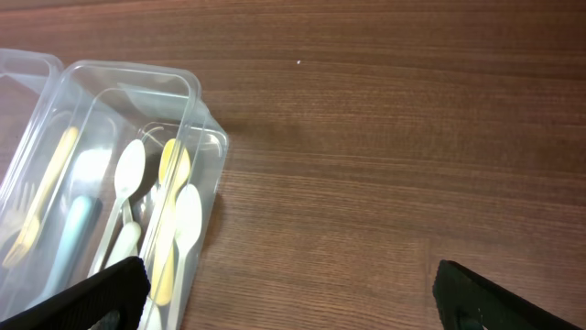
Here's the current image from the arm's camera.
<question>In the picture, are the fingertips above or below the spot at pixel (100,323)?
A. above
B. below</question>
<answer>A</answer>
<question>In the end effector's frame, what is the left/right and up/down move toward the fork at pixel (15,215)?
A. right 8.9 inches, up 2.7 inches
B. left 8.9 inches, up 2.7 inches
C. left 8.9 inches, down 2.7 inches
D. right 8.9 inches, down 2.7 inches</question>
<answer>C</answer>
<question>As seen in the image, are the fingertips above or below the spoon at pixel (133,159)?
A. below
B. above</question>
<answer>A</answer>
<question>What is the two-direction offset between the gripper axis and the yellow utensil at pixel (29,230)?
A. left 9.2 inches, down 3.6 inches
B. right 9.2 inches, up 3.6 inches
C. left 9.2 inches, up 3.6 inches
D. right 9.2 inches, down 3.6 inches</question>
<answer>A</answer>
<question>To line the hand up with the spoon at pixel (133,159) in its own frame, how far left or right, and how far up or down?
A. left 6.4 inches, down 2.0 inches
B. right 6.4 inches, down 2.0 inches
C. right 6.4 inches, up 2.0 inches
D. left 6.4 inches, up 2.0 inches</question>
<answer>A</answer>
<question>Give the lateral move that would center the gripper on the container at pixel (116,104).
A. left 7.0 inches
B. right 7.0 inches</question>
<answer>A</answer>
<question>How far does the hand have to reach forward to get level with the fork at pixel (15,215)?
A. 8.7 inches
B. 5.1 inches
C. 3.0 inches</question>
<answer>B</answer>
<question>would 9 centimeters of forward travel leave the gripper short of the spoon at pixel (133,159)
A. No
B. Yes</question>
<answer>B</answer>
